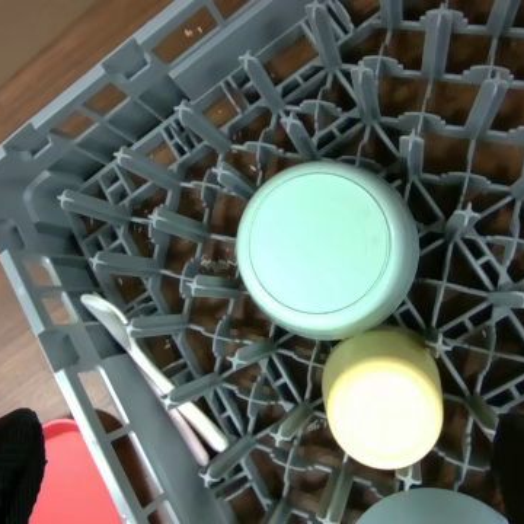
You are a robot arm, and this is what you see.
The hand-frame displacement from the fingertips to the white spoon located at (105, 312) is 12.4 cm to the left, 11.1 cm down and 23.4 cm forward.
